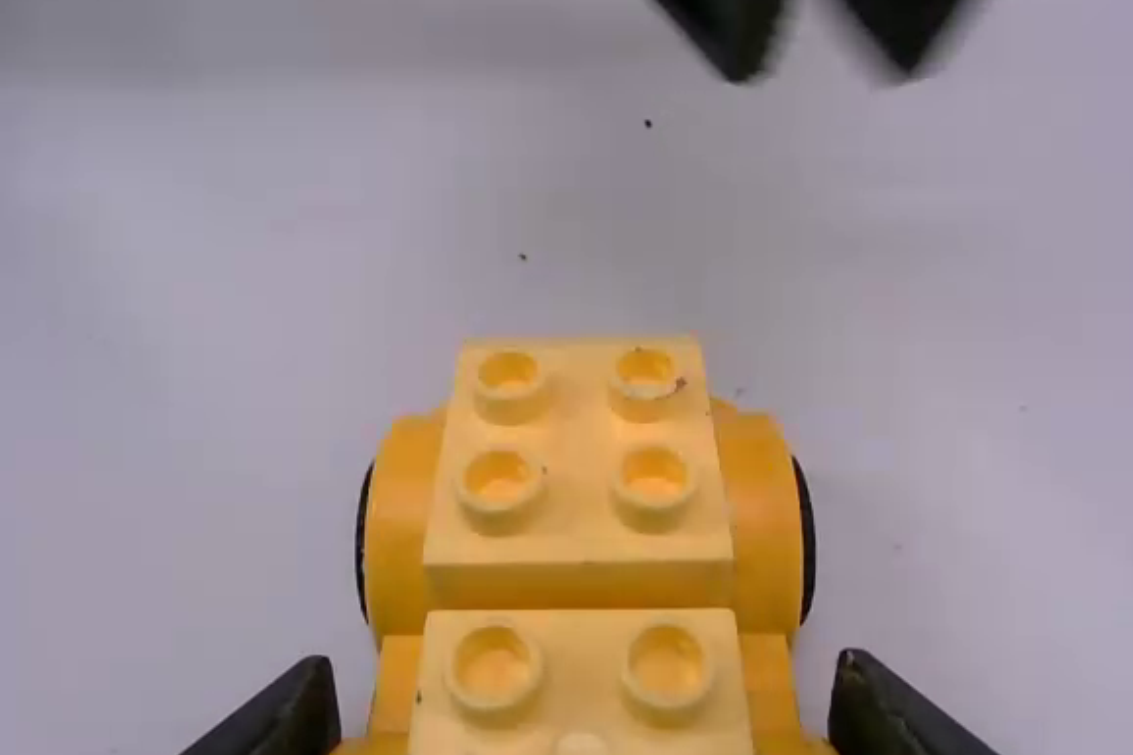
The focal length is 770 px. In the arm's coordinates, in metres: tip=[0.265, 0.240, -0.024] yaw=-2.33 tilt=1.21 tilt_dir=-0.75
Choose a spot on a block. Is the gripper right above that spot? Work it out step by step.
Block: pixel (583, 750)
Where the gripper would land: (588, 698)
Offset right in the picture ~ 0.000 m
Offset up in the picture ~ -0.014 m
Picture right, in the arm's axes = (cos(yaw), sin(yaw)) = (cos(-2.33), sin(-2.33)) = (-0.688, -0.725)
Picture up, in the arm's axes = (-sin(yaw), cos(yaw)) = (0.725, -0.688)
Move = offset right * picture right + offset up * picture up = 0.000 * (-0.688, -0.725) + (-0.014) * (0.725, -0.688) = (-0.010, 0.010) m
New position = tip + move = (0.265, 0.240) + (-0.010, 0.010) = (0.255, 0.250) m
Length of the move = sqrt((-0.010)**2 + 0.010**2) = 0.014 m
Lined up (within 0.02 m)? 0.014 < 0.02, so yes
